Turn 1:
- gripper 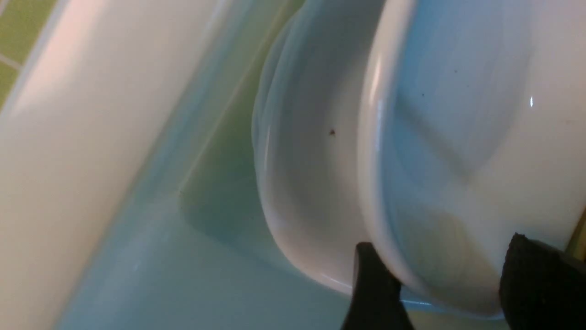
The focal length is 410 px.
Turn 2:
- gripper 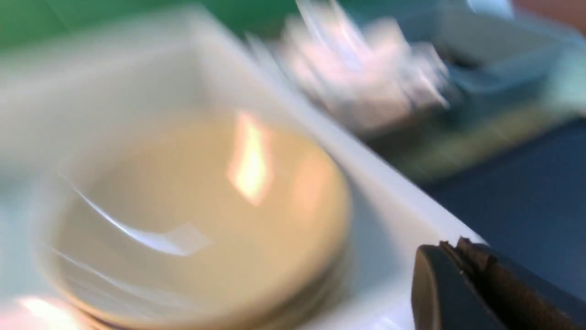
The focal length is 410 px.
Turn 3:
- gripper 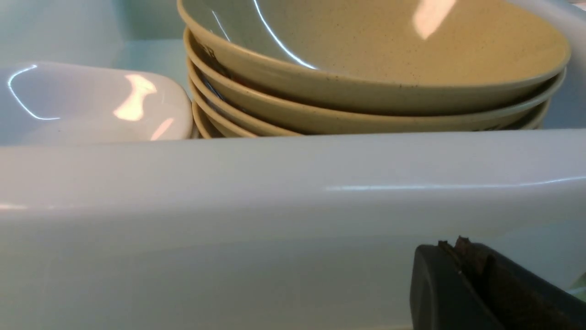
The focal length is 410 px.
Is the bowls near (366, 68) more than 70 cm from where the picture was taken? no
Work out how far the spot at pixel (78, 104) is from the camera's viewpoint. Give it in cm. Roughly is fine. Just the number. 28
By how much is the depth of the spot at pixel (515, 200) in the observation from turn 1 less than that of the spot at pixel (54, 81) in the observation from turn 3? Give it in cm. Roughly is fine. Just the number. 13
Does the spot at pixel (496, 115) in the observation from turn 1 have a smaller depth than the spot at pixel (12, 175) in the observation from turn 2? yes
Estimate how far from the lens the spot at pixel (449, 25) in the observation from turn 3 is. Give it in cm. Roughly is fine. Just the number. 31
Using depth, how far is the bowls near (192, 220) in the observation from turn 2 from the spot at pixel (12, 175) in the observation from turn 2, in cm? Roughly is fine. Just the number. 35
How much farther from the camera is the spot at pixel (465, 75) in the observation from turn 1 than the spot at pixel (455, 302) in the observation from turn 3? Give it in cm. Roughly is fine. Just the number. 5
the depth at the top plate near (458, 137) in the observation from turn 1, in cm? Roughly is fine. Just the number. 14
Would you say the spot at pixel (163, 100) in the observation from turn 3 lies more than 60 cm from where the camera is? no
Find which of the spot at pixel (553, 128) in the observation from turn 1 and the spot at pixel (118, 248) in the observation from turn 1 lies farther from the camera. spot at pixel (118, 248) in the observation from turn 1
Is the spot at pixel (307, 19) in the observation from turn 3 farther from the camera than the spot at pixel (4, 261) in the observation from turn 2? no
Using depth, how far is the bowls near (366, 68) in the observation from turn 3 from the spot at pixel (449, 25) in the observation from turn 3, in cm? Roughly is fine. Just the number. 7
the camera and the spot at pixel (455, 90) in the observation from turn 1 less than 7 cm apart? no
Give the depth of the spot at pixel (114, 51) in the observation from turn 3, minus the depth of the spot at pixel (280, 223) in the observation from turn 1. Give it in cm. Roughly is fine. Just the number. 40
